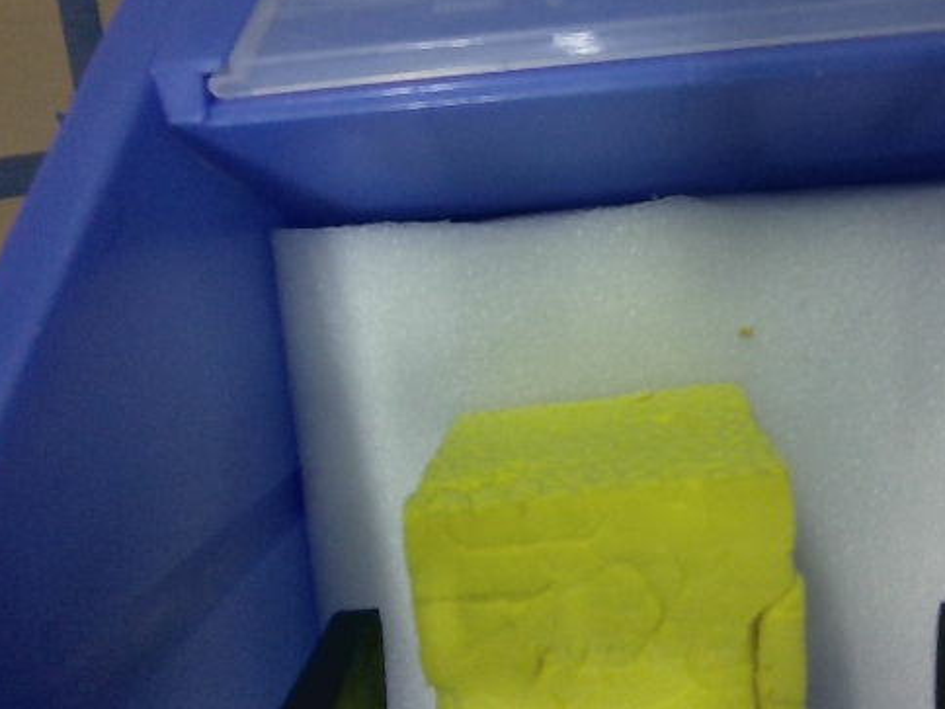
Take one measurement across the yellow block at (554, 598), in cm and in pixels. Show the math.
Actual size ≈ 5.7 cm
Opposite edges: (414, 612), (798, 574)
Size in the image = √((798 − 414)² + (612 − 574)²) = 386 px
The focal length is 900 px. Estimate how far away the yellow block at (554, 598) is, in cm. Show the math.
Distance from the camera = focal length × actual size / size in the image = 900 × 5.7 / 386 = 13.3 cm
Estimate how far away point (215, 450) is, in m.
0.163
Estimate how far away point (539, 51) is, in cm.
14.8
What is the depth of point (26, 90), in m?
0.222
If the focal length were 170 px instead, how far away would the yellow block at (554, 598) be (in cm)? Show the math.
Distance from the camera = focal length × actual size / size in the image = 170 × 5.7 / 386 = 2.5 cm
